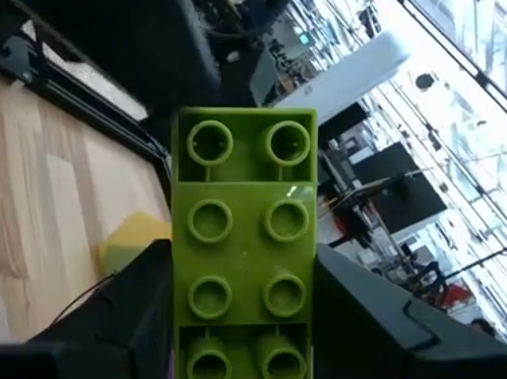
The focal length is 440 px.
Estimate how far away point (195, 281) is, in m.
0.09
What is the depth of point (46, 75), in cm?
60.3
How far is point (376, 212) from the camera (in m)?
3.23
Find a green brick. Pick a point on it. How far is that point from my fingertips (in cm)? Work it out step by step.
Where the fingertips would meet: at (242, 259), depth: about 10.9 cm
Green brick: at (243, 149), depth: about 9.7 cm
Ahead = object depth - fingertip depth = 9.7 - 10.9 = -1.2 cm
Right of the fingertips: about -0.1 cm
Down from the fingertips: about -2.6 cm
Total distance = sqrt(ahead^2 + right^2 + down^2) = sqrt((-1.2)^2 + (-0.1)^2 + (-2.6)^2) = 2.9 cm
